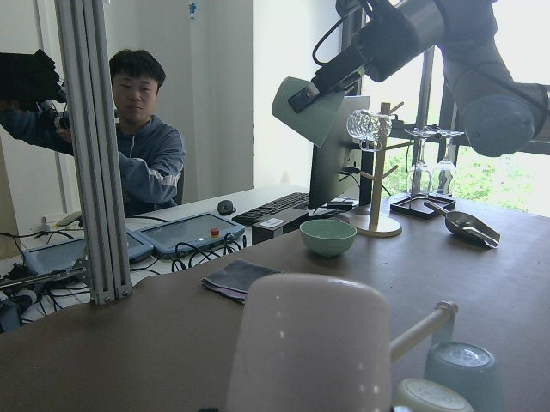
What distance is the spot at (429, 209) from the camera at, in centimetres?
125.6
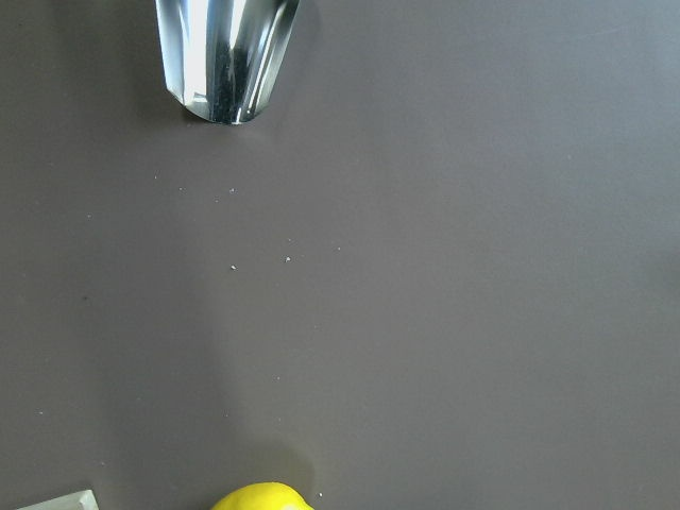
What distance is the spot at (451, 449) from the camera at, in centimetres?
37.2
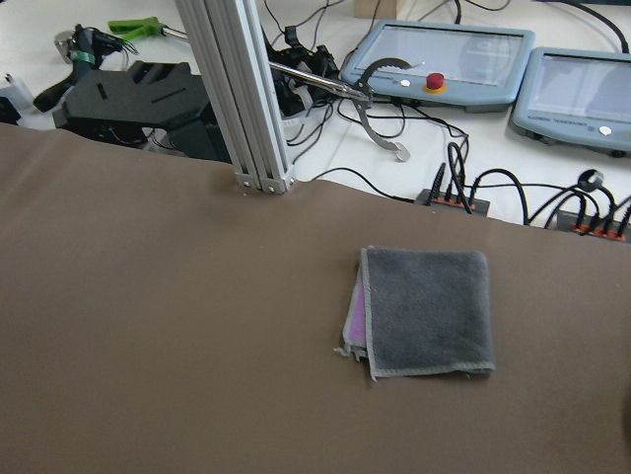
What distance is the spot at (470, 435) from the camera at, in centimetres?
36.2
